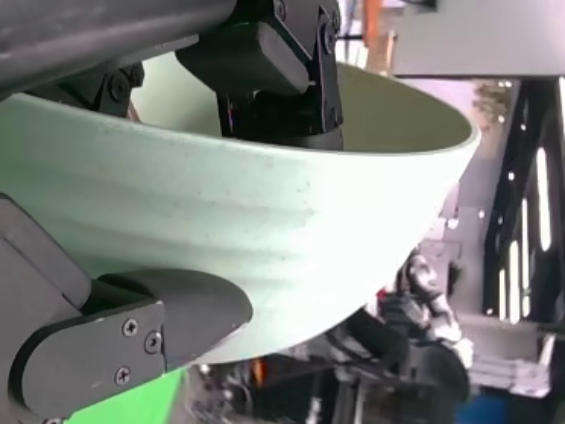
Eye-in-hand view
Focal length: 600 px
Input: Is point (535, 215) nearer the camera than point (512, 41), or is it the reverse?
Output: point (512, 41)
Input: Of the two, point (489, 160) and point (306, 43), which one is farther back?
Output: point (489, 160)
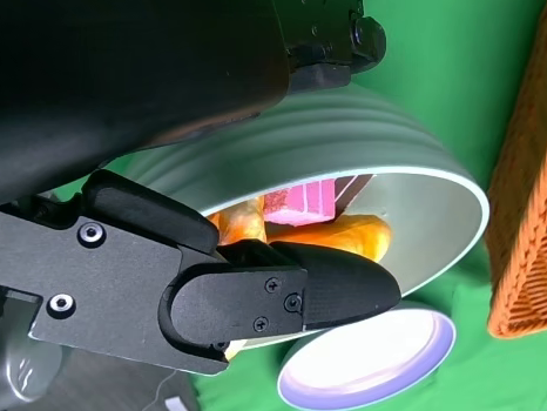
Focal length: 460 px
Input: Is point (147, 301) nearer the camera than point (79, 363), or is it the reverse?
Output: point (147, 301)
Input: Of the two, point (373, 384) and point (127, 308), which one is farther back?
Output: point (373, 384)
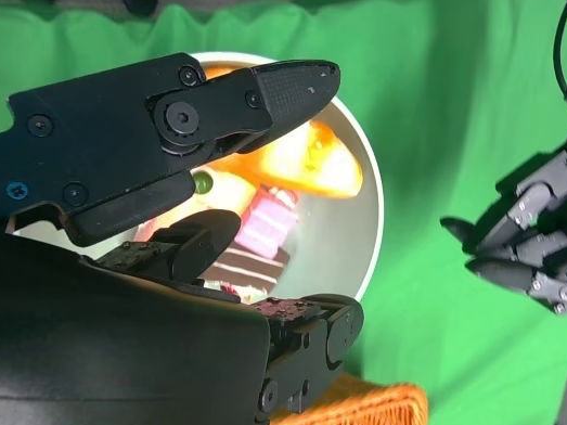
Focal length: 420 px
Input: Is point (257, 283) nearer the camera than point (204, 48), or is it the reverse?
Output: point (204, 48)
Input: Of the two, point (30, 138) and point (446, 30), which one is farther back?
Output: point (446, 30)
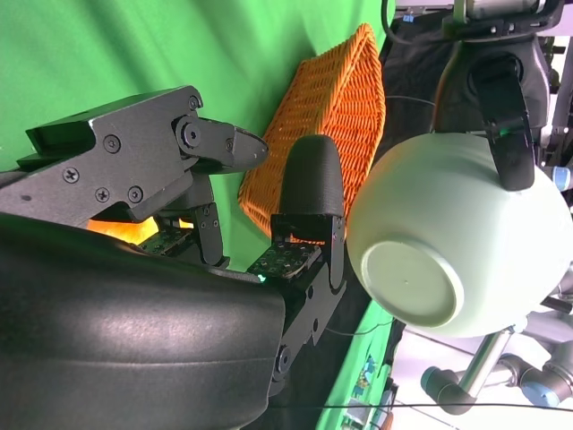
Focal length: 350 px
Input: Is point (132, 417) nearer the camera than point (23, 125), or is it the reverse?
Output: point (132, 417)
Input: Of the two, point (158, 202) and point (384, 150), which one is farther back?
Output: point (384, 150)
